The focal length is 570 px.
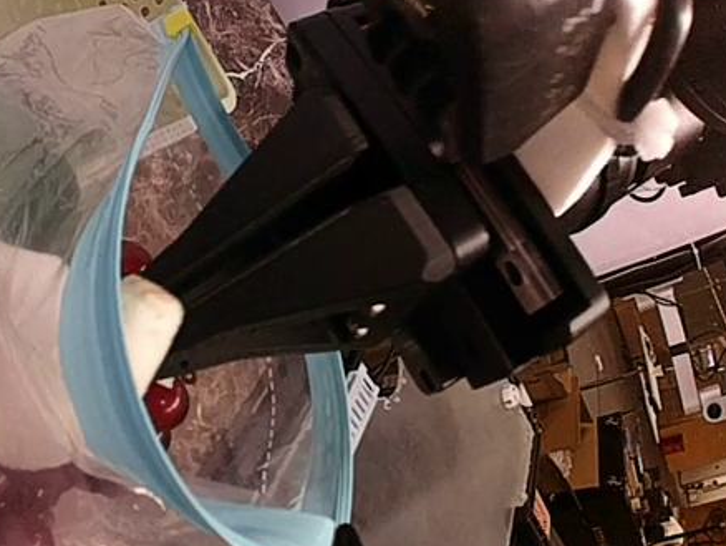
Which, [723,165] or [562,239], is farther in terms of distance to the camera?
[723,165]

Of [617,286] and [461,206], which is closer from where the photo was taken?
[461,206]

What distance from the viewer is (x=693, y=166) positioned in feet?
0.62

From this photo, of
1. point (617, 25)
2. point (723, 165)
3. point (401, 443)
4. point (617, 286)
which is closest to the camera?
point (617, 25)

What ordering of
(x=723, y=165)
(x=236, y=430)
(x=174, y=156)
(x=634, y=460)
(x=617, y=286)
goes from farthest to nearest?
1. (x=634, y=460)
2. (x=617, y=286)
3. (x=174, y=156)
4. (x=236, y=430)
5. (x=723, y=165)

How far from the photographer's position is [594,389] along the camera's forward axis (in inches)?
152.60

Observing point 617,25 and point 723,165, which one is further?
point 723,165

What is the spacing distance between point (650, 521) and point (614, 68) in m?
4.32

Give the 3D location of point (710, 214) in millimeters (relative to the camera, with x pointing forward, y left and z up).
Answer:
(697, -490, 75)

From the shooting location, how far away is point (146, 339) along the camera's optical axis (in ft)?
0.34

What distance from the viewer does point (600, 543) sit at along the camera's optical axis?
128.22 inches

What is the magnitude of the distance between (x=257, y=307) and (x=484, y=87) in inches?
2.68

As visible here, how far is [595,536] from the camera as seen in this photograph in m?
3.24

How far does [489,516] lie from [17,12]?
78.4 cm

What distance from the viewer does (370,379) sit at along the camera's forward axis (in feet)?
1.90

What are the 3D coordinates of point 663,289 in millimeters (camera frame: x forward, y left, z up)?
(757, -441, -28)

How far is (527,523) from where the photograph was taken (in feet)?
2.62

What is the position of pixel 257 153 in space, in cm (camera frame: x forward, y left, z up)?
(11.9, 2.2, 2.6)

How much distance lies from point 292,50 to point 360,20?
0.062ft

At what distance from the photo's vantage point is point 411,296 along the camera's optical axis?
118 mm

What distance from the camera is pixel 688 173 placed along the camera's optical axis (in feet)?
0.64

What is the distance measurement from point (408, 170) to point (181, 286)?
0.05 meters

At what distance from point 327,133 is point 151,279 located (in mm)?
48
